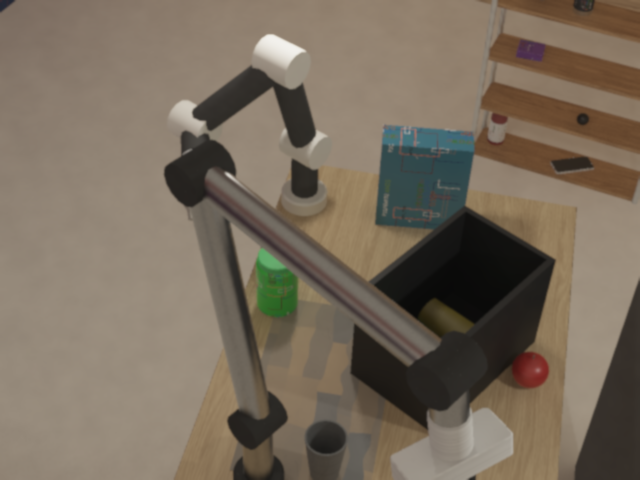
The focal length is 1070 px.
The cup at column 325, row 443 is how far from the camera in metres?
1.79 m
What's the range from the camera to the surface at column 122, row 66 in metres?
4.21 m
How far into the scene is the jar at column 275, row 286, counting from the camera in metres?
1.98 m
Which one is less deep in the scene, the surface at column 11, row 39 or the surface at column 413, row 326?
the surface at column 413, row 326
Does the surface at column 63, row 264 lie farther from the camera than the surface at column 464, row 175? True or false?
true
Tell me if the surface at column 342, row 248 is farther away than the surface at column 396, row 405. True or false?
true
